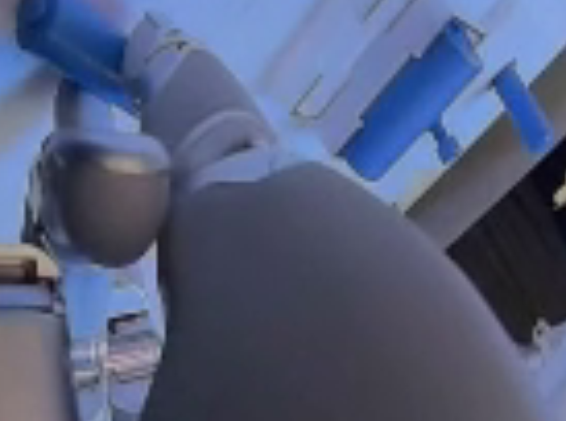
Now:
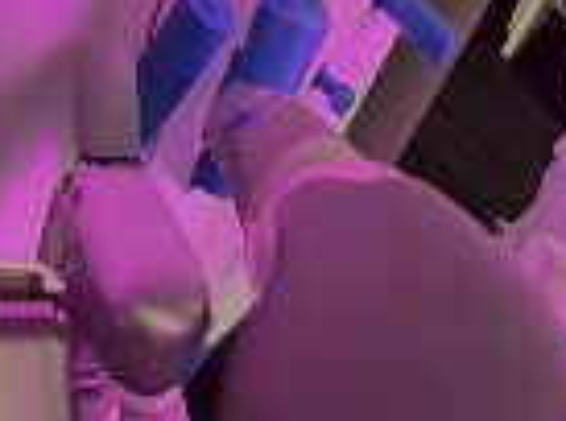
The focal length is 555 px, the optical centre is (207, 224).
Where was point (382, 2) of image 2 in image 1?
[497, 82]
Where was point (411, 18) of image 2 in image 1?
[517, 105]
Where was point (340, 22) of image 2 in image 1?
[477, 79]
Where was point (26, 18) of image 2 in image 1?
out of view
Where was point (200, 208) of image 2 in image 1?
hidden
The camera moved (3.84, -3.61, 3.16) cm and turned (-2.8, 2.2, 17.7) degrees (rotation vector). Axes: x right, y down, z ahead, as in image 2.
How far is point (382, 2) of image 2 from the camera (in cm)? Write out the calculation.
In image 1: (497, 82)
Lens distortion: too large to triangulate
Depth ≈ 25.6 cm
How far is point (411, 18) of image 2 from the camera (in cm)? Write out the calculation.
In image 1: (517, 105)
Lens distortion: too large to triangulate
Depth ≈ 25.0 cm
